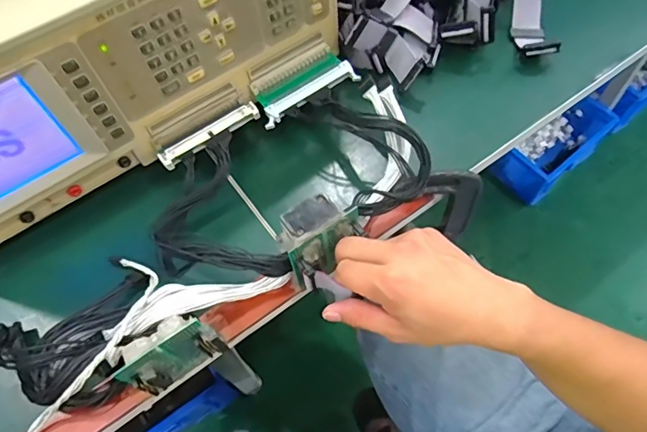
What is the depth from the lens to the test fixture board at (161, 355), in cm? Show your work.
Opposite edges: (125, 383), (207, 325)
Physical size parallel to the image plane ≈ 7.5 cm
Apparent size = √((207 − 125)² + (383 − 325)²) = 100 px
Focal length ≈ 480 px
Distance from the camera = focal length × physical size / apparent size = 480 × 7.5 / 100 = 36.0 cm
